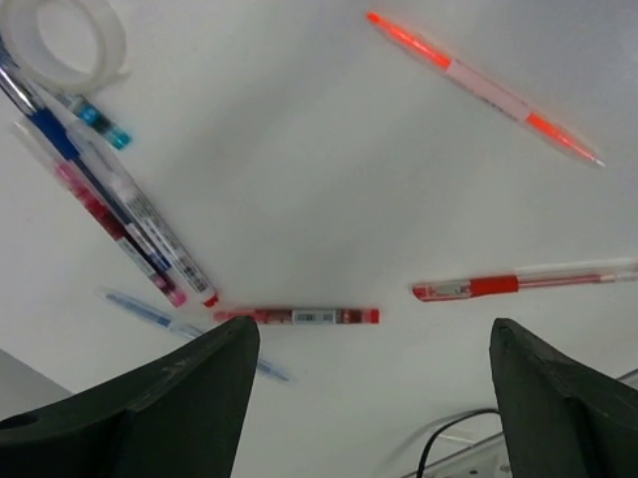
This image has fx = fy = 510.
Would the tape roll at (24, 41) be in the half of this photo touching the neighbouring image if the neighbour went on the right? No.
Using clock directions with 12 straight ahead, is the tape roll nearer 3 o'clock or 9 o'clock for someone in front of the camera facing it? 3 o'clock.
